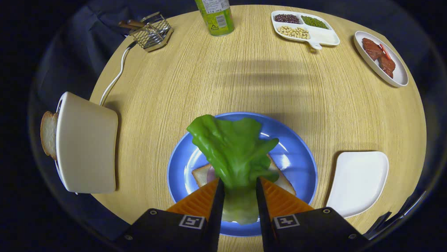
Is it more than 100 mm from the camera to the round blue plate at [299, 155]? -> Yes
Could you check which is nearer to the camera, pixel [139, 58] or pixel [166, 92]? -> The nearer one is pixel [166, 92].
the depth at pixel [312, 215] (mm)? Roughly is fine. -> Looks like 58 mm.
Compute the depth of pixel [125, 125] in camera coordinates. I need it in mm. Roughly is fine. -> 283 mm or so.
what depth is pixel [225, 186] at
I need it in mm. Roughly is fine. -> Roughly 135 mm.
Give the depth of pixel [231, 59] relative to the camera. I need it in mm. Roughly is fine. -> Roughly 252 mm from the viewpoint.
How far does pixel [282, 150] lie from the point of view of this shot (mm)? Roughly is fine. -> It's 183 mm away.
